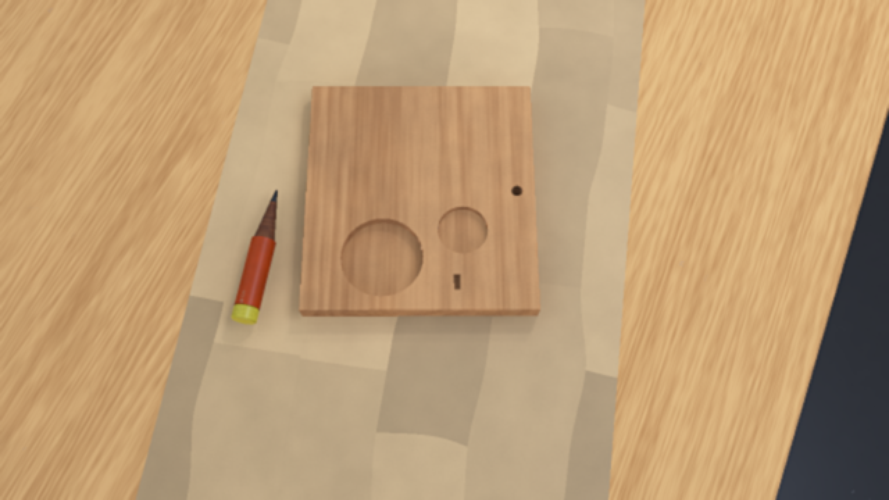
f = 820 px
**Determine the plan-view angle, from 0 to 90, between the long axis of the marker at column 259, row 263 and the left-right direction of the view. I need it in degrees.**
roughly 81 deg

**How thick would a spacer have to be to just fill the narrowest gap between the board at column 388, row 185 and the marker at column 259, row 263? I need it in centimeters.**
roughly 2 centimetres

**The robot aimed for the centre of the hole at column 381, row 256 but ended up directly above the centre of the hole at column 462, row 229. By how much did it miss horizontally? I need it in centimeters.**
roughly 5 centimetres

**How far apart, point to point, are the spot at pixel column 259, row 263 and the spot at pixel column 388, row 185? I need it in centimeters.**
roughly 10 centimetres

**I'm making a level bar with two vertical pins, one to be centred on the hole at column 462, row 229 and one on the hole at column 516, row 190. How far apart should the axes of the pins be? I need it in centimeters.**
roughly 4 centimetres

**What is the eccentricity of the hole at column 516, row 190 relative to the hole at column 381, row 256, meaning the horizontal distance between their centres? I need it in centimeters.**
roughly 10 centimetres

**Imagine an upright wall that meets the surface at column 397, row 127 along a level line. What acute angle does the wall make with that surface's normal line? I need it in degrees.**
roughly 0 deg

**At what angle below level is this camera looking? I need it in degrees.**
roughly 70 deg

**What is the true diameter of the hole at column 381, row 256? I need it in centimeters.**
roughly 5 centimetres

